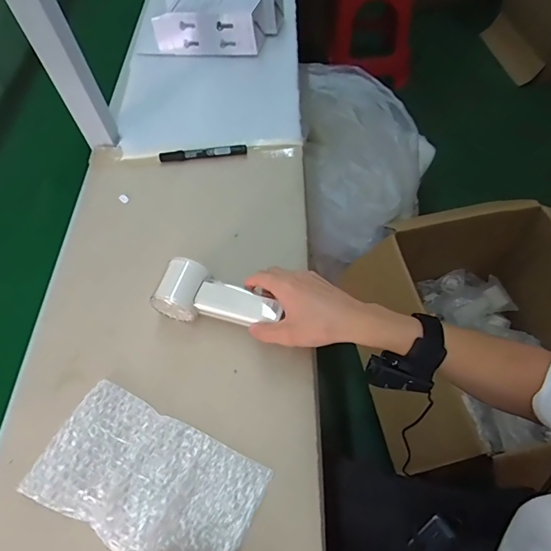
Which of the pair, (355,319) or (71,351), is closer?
(355,319)

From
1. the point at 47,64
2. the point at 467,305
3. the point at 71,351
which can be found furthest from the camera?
the point at 467,305

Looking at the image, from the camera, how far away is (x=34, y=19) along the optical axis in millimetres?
523

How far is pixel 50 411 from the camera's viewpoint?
46.2cm

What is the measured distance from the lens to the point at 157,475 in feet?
1.36

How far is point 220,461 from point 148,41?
2.500 ft

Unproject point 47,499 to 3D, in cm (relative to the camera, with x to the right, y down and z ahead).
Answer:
(-21.7, 21.4, 40.9)

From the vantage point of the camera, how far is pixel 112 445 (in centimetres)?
43.4

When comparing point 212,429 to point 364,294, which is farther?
point 364,294

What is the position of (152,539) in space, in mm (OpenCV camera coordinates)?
(-112, 240, 386)

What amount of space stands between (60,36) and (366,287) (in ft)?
2.65

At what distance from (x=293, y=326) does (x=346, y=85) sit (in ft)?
2.88

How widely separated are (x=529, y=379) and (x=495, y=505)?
23.5cm

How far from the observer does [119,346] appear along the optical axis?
1.611 ft

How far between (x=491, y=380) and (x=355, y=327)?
0.15 metres

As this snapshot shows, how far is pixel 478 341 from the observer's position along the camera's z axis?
0.43m

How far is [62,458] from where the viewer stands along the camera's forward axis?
0.43m

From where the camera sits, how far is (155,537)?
1.268 feet

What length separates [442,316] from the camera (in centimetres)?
113.8

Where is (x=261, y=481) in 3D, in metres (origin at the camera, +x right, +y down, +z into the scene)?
(-0.013, 0.197, 0.403)

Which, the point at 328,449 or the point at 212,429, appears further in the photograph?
the point at 328,449

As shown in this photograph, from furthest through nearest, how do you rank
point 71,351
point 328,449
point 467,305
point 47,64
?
point 467,305
point 328,449
point 47,64
point 71,351

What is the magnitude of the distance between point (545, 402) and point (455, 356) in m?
0.09
